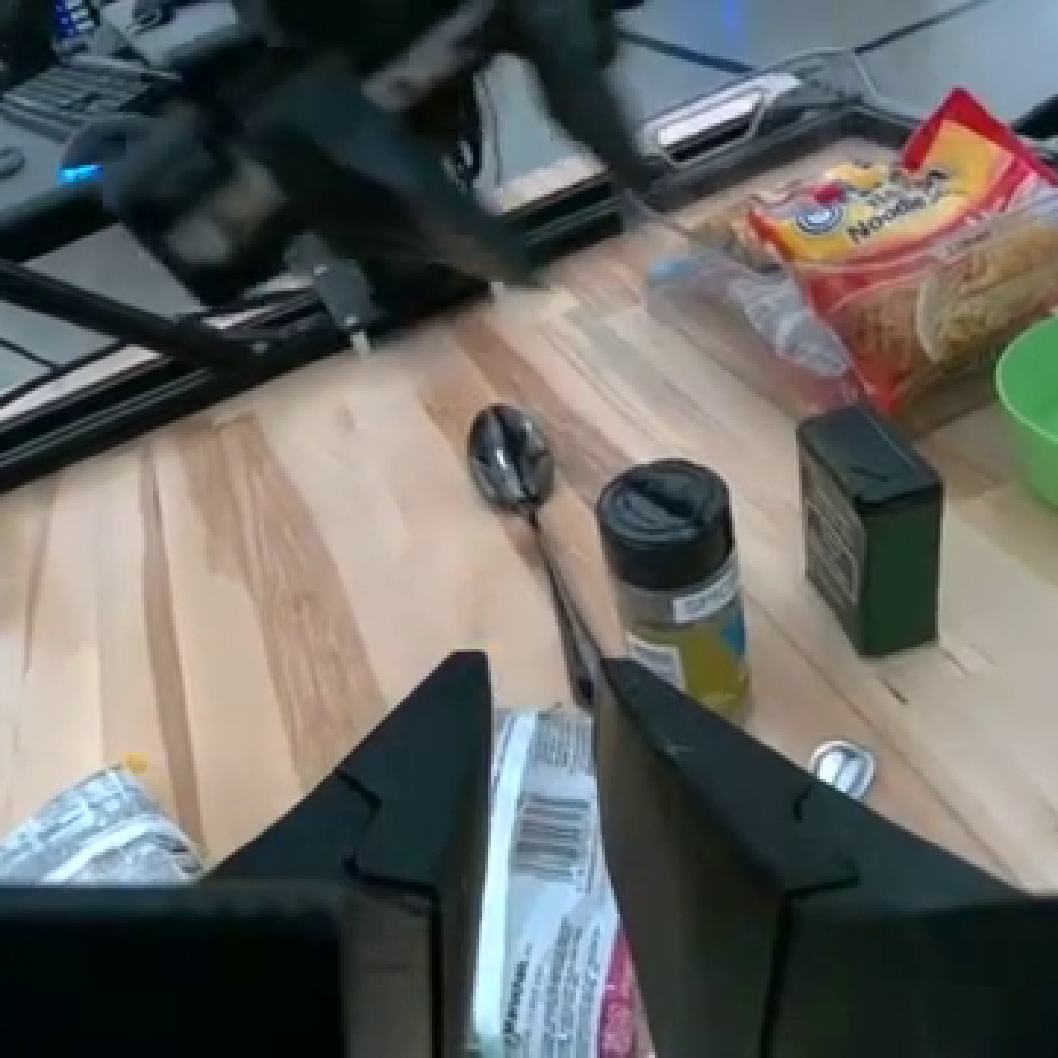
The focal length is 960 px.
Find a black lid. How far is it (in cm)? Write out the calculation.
Position in the image: (662, 509)
Edges: (602, 534), (730, 516)
Size in pixels = √((730 − 602)² + (534 − 516)²) = 129 px
Real size ≈ 4.1 cm
Distance from the camera = focal length × real size / size in pixels = 960 × 4.1 / 129 = 30.5 cm
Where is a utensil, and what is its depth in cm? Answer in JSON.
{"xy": [509, 456], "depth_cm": 50.3}
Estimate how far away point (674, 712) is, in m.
0.088
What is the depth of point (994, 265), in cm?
42.2
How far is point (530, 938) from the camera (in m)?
0.290
